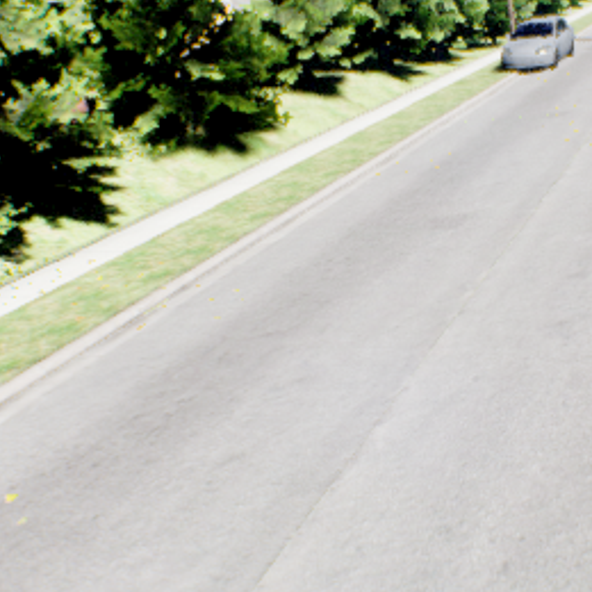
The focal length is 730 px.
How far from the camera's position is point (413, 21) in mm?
25727

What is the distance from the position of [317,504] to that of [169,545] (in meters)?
1.08

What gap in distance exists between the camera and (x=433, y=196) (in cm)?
1255

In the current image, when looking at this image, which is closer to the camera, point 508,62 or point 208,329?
point 208,329

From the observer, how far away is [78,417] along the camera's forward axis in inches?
312

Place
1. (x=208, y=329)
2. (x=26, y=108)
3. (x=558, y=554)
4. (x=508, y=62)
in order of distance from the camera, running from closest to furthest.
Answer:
(x=558, y=554) < (x=208, y=329) < (x=26, y=108) < (x=508, y=62)

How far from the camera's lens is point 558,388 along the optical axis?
617 centimetres

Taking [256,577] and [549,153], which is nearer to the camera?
[256,577]

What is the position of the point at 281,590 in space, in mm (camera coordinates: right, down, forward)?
(-48, 1895, 4920)

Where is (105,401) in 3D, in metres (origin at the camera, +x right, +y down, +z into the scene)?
(-1.85, 1.06, 8.12)

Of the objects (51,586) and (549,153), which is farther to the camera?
(549,153)

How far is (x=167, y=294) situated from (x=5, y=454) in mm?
3525

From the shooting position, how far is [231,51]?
17066mm

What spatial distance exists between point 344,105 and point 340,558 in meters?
19.2

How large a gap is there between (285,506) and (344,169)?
1069 centimetres

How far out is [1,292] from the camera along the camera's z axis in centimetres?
1221

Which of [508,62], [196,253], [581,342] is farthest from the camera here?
[508,62]

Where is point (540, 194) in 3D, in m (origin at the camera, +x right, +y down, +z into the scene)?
(4.04, -1.68, 11.38)

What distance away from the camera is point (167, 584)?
5.29 m

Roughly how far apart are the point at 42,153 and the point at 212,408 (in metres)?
7.93

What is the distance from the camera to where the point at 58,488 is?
6794 millimetres

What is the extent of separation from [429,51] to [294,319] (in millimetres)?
26942

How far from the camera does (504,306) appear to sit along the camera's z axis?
26.0 feet
